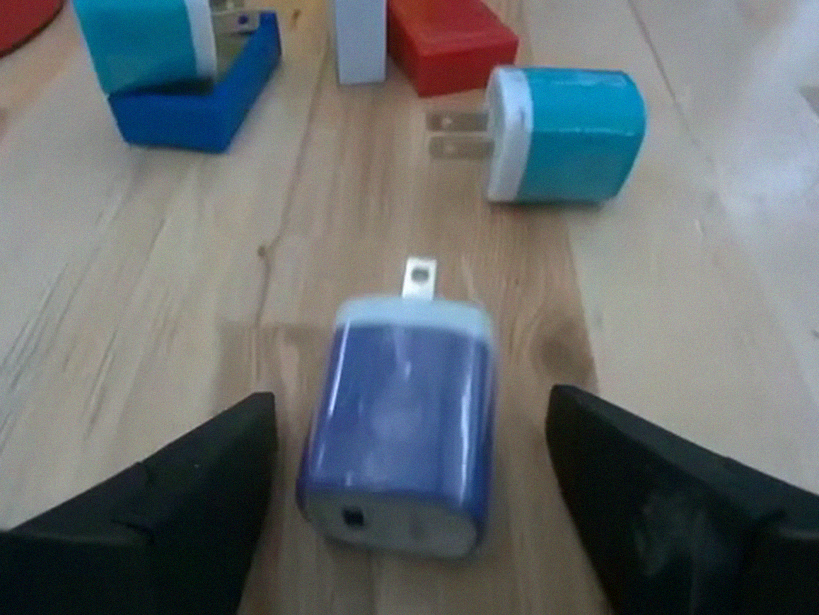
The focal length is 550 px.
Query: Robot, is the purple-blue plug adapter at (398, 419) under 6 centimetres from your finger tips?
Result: yes
